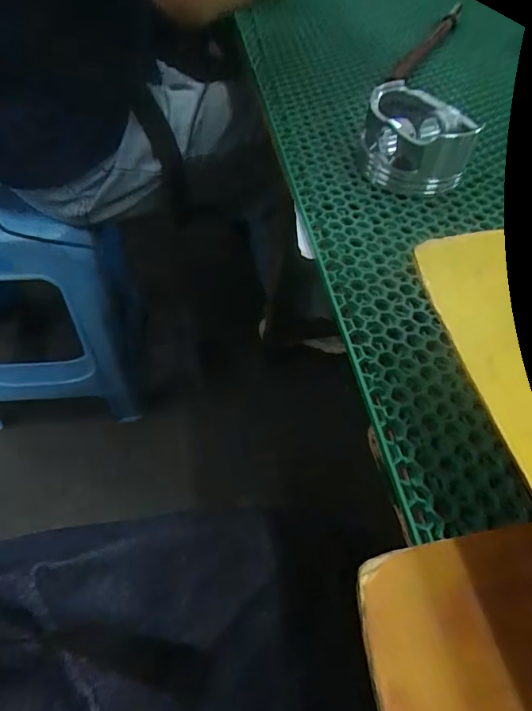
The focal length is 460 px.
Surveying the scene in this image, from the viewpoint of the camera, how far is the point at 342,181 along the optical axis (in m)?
0.366

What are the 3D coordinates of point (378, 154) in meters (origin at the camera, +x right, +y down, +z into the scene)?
(0.089, -0.158, 0.360)

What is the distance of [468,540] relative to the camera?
0.194 metres

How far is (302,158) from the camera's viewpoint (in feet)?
1.246

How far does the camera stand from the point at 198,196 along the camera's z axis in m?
0.717

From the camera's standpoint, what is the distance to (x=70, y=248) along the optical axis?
65.1 cm

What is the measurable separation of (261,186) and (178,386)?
1.989ft

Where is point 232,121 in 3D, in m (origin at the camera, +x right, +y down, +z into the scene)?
(-0.045, -0.312, 0.609)

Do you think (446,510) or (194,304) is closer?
(446,510)

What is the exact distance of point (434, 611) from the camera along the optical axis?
0.593ft

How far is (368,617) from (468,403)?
12.3cm

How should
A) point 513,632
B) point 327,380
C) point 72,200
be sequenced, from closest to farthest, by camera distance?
point 513,632 → point 72,200 → point 327,380

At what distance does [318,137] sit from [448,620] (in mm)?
373

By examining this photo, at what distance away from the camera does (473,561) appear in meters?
0.189

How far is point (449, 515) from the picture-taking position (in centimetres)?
20.5

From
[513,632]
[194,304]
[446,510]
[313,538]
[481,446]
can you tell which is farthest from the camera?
[194,304]

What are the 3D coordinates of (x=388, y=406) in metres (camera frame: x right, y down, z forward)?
(0.065, 0.027, 0.241)

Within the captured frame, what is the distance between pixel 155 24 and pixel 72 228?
0.281m

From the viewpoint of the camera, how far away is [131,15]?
548mm

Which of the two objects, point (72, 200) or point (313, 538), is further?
point (72, 200)

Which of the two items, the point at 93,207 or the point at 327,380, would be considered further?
the point at 327,380

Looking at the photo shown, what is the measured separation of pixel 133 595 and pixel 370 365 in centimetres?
23.7

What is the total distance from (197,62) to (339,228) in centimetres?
56.1
